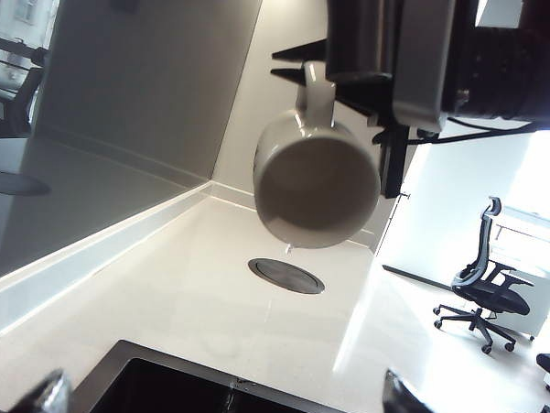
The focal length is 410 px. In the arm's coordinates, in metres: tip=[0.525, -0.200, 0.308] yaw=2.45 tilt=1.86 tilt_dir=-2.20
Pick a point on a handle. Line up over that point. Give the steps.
Handle: at (317, 85)
Going straight down, the gripper lands: below the picture
Offset right in the picture ≈ 0.024 m
Offset up in the picture ≈ 0.207 m
Picture right, in the arm's axes = (cos(yaw), sin(yaw)) = (cos(2.45), sin(2.45)) = (-0.770, 0.638)
Picture up, in the arm's axes = (-sin(yaw), cos(yaw)) = (-0.638, -0.770)
Move = offset right × picture right + offset up × picture up = 0.024 × (-0.770, 0.638) + 0.207 × (-0.638, -0.770) = (-0.151, -0.144) m
Goal = tip + move = (0.525, -0.200) + (-0.151, -0.144) = (0.374, -0.344) m
Length of the move = √((-0.151)² + (-0.144)²) = 0.209 m
Lined up already (within 0.02 m)? 0.209 ≥ 0.02, so no
